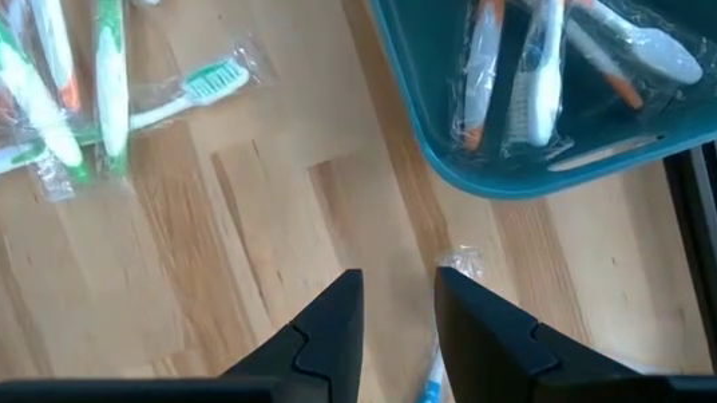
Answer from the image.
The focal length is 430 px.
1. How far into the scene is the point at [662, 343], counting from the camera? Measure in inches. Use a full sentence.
Seen from the camera, the point at [662, 343] lies at a depth of 9.3 inches.
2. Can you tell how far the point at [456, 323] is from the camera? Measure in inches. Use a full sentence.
The range from the camera to the point at [456, 323] is 3.3 inches.
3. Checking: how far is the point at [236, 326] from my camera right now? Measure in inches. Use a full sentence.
In this image, the depth of the point at [236, 326] is roughly 9.3 inches.
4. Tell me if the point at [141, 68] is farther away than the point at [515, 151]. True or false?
true
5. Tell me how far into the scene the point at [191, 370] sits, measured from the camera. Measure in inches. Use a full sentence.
As far as I can tell, the point at [191, 370] is 9.3 inches from the camera.
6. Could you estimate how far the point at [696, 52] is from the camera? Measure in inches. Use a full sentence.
The distance from the camera to the point at [696, 52] is 6.9 inches.
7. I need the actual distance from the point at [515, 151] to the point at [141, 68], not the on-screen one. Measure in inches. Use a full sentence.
The real-world distance between the point at [515, 151] and the point at [141, 68] is approximately 7.4 inches.
